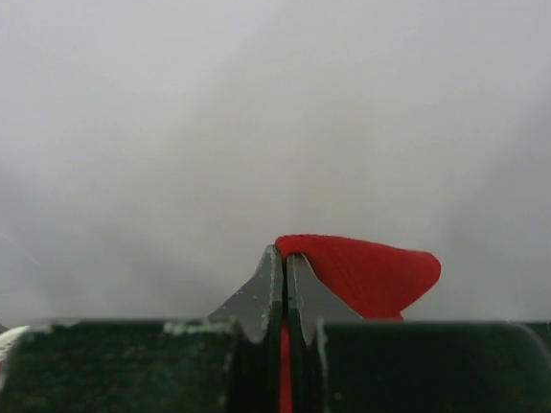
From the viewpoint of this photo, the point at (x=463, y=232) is 50 cm away.
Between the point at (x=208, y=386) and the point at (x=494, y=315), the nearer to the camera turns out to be the point at (x=208, y=386).
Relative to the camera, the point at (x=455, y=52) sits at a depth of 34 cm.
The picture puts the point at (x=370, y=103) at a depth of 38 cm.
